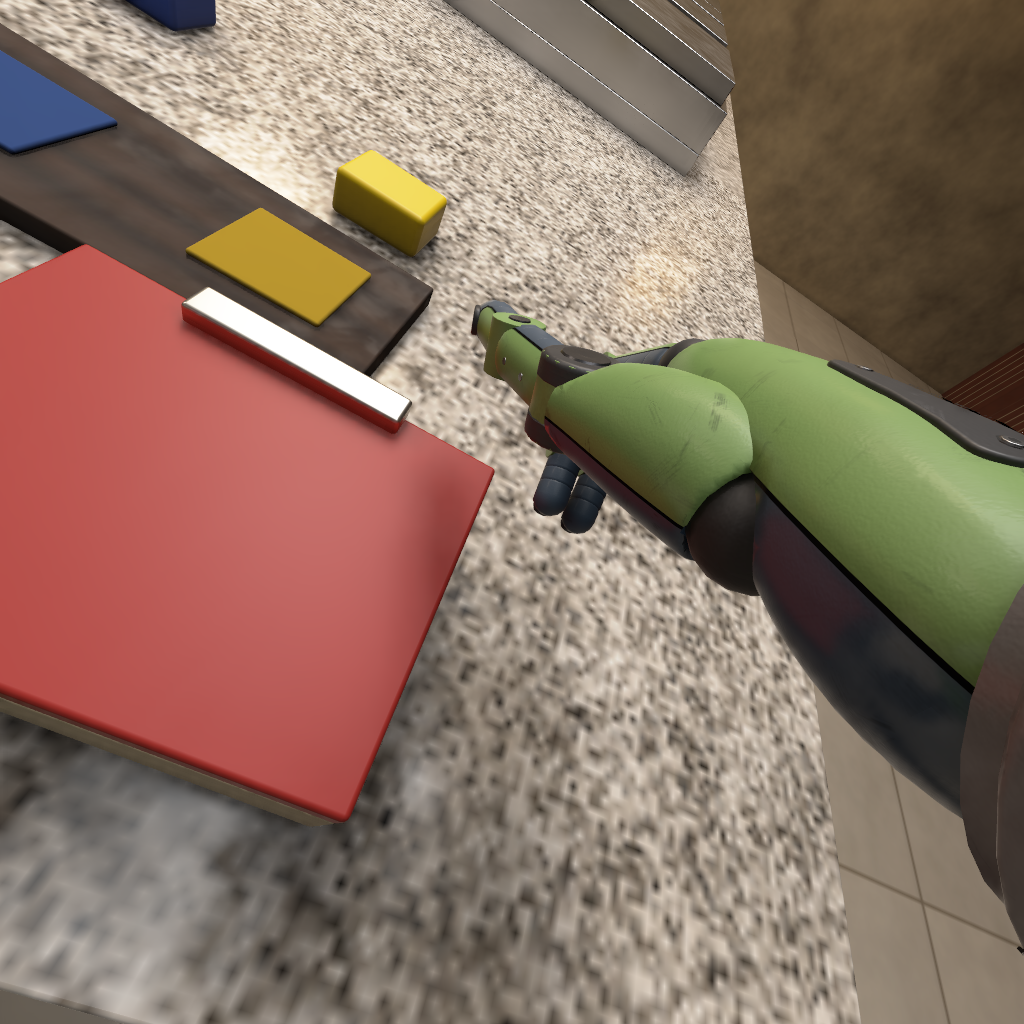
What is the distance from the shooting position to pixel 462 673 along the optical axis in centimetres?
24.4

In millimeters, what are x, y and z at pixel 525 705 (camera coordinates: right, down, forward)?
(7, 100, 250)

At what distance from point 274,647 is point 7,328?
0.136 meters

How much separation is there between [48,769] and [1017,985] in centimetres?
254.7

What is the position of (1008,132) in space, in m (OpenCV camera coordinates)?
(3.414, -2.610, 3.324)

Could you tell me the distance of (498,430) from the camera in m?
0.347

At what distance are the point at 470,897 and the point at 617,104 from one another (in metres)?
1.150

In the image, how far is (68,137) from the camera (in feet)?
0.953

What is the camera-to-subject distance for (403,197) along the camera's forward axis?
0.386 m

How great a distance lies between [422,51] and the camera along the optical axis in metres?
0.671

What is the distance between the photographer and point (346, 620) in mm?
154

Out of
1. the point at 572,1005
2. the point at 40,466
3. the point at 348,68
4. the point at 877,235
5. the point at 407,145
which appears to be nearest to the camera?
the point at 40,466

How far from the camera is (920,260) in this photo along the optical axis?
3.971 m

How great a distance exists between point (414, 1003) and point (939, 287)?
5716mm

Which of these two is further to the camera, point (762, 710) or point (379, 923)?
point (762, 710)

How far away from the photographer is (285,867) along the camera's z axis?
7.01 inches

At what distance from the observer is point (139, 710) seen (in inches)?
4.76

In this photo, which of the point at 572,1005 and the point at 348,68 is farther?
the point at 348,68

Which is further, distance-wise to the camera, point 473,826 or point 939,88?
point 939,88

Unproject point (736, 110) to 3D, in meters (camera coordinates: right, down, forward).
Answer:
(1.673, -2.992, 3.603)

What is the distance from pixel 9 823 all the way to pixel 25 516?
0.347ft

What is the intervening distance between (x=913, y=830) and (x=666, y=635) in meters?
2.057

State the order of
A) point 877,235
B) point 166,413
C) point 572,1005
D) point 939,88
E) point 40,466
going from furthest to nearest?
point 877,235 → point 939,88 → point 572,1005 → point 166,413 → point 40,466
